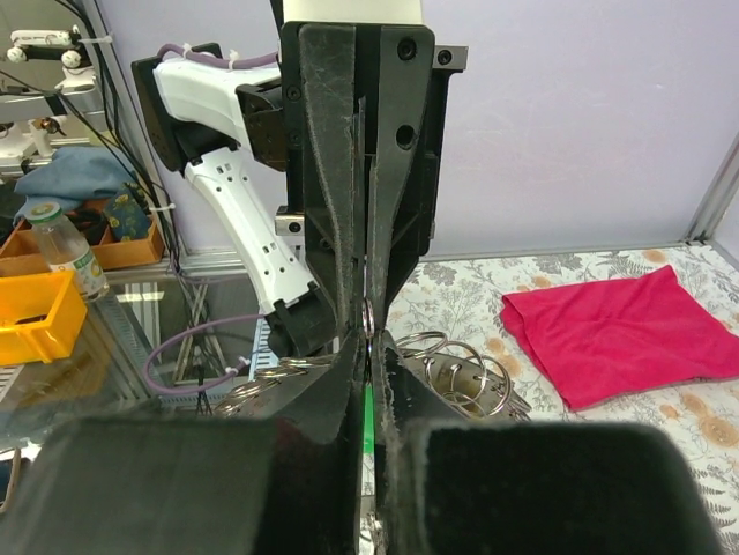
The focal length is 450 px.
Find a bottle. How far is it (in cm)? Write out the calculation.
Position in the image: (65, 249)
Endpoints: (40, 204), (93, 300)
Span in the image = sqrt((93 - 40)^2 + (300 - 204)^2) = 110 px
Actual span ≈ 16.8 cm
Depth = focal length * actual span / span in the image = 450 * 16.8 / 110 = 68.7 cm
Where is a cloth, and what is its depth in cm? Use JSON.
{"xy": [604, 340], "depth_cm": 65.0}
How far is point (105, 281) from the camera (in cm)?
76.9
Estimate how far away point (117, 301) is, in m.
0.760
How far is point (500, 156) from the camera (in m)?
0.775
